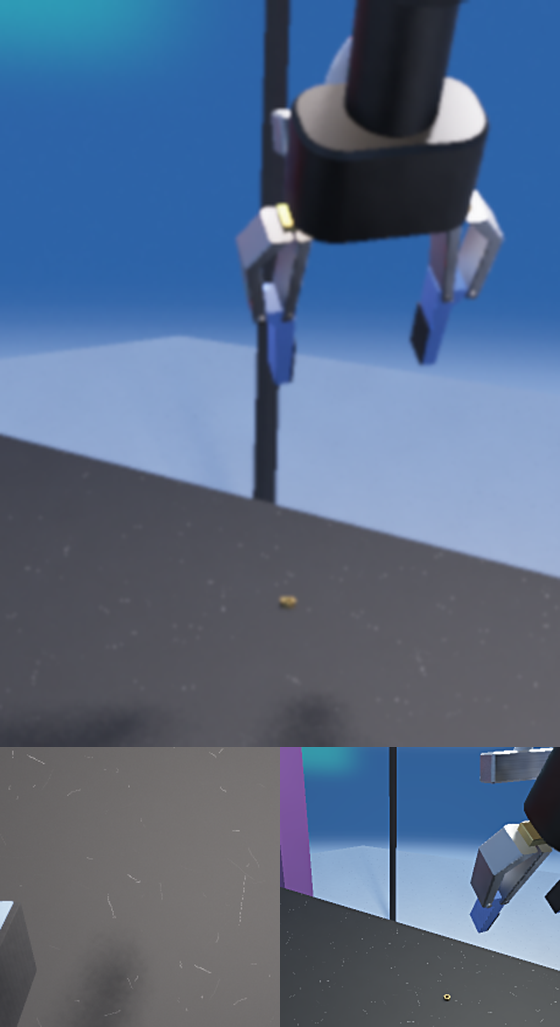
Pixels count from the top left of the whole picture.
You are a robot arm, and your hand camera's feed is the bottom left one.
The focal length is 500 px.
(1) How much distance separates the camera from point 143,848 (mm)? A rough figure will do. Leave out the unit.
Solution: 328
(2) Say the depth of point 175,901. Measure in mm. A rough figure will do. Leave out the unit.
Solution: 325
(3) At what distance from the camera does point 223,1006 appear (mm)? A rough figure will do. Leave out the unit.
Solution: 320
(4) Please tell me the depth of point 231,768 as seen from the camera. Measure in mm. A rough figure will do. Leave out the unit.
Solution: 334
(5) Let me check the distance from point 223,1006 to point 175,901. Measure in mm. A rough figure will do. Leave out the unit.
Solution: 75
